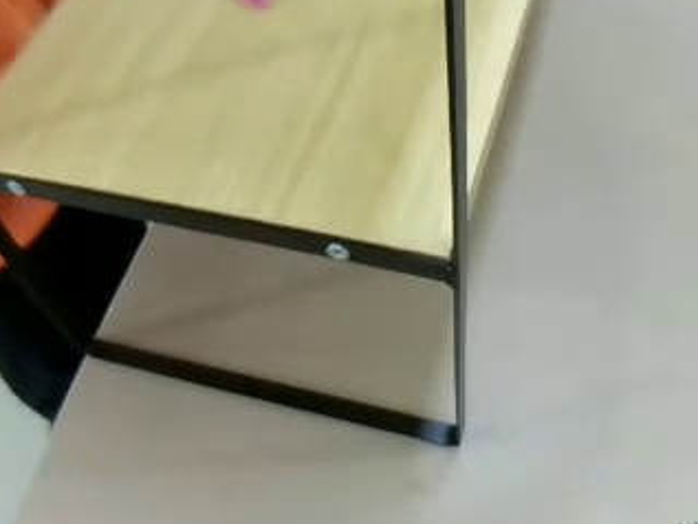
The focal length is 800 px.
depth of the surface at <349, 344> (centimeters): 41
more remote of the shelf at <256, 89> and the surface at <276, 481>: surface at <276, 481>
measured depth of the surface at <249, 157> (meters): 0.27
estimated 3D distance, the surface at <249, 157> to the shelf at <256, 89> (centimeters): 3
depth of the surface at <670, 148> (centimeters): 45
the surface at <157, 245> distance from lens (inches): 18
